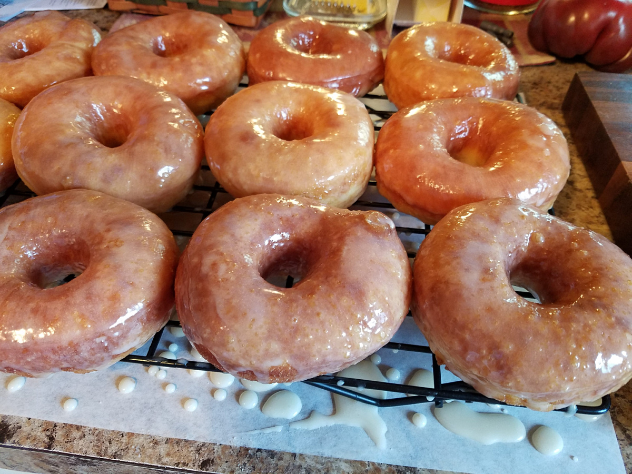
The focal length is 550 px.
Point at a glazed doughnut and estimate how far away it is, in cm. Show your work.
Position in the image: (303, 312)
Edges: (176, 296), (408, 277)
Size in the image = √((408 - 176)² + (296 - 277)²) = 233 px
Actual size ≈ 9.2 cm
Depth = focal length × actual size / size in the image = 550 × 9.2 / 233 = 21.7 cm
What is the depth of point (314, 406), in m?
0.238
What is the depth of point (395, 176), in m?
0.276
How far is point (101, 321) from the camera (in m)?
0.214
